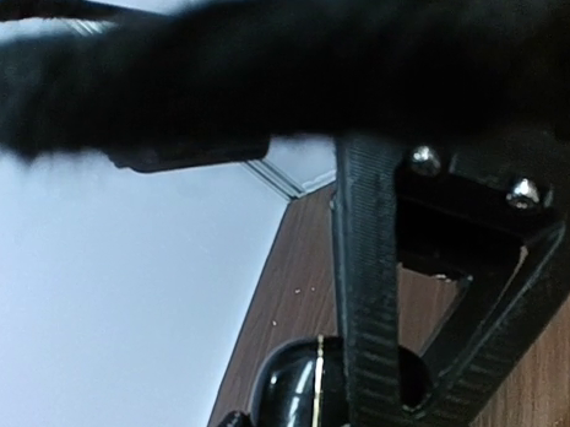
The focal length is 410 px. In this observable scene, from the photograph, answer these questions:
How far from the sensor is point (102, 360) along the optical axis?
548 mm

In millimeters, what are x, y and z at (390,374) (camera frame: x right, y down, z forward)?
(19, 31, 72)

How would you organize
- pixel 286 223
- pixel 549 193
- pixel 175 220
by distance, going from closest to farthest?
pixel 549 193 < pixel 175 220 < pixel 286 223

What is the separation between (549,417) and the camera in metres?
0.224

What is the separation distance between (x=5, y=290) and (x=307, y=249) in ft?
1.528

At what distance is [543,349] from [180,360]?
528 millimetres

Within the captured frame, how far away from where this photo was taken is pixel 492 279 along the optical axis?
0.090 meters

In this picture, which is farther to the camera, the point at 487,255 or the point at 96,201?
the point at 96,201

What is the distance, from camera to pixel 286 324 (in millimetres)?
569

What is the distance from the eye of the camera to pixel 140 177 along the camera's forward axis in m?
0.680

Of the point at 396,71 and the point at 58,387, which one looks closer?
the point at 396,71

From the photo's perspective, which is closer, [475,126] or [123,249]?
[475,126]

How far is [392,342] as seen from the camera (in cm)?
7.3

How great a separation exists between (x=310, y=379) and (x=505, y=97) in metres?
0.071

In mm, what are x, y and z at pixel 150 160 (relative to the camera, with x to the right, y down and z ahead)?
(-44, -17, 129)

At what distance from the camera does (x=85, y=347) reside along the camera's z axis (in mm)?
539

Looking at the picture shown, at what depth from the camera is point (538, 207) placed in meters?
0.071

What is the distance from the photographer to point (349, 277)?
75mm

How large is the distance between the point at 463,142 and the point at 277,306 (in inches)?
22.34

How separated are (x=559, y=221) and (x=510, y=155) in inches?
0.67

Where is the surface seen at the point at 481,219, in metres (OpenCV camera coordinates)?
(0.041, 0.001, 0.079)

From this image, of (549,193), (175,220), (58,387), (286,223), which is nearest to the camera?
(549,193)

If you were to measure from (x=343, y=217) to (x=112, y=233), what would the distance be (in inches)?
24.27
